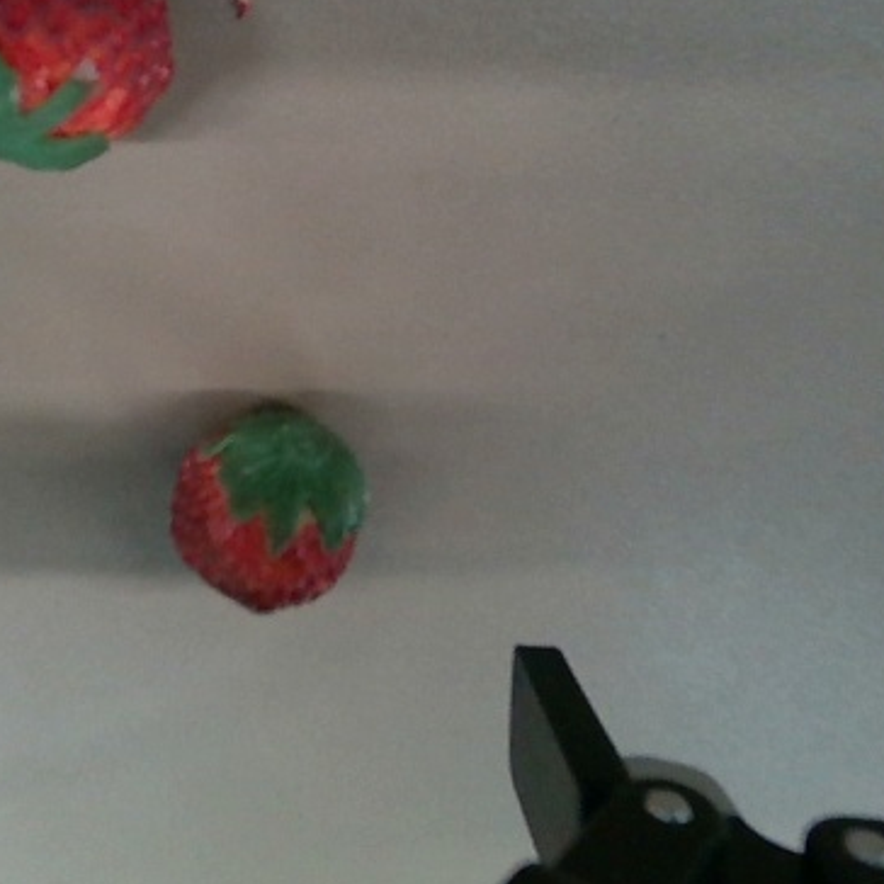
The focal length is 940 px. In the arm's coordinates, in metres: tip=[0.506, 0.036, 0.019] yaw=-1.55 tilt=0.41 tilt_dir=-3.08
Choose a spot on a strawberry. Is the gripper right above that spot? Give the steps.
Strawberry: at (32, 25)
Where the gripper would land: (245, 565)
Gap right in the picture ≈ -0.019 m
Gap up in the picture ≈ 0.109 m
Picture right, in the arm's axes = (cos(yaw), sin(yaw)) = (cos(-1.55), sin(-1.55)) = (0.021, -1.000)
Picture up, in the arm's axes = (-sin(yaw), cos(yaw)) = (1.000, 0.021)
Move = gap right × picture right + gap up × picture up = -0.019 × (0.021, -1.000) + 0.109 × (1.000, 0.021) = (0.109, 0.021) m
New position = tip + move = (0.506, 0.036) + (0.109, 0.021) = (0.615, 0.057) m
Length of the move = √(0.109² + 0.021²) = 0.111 m
Lined up (within 0.02 m)? 0.111 ≥ 0.02, so no
